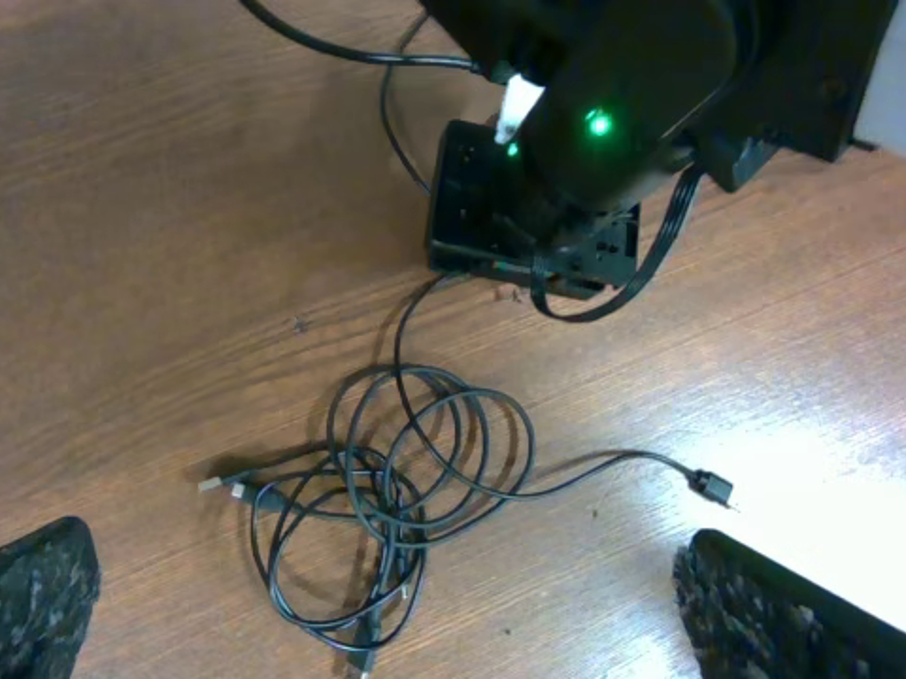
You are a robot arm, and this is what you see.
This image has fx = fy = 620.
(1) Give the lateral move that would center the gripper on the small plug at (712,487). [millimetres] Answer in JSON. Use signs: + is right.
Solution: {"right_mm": 197}
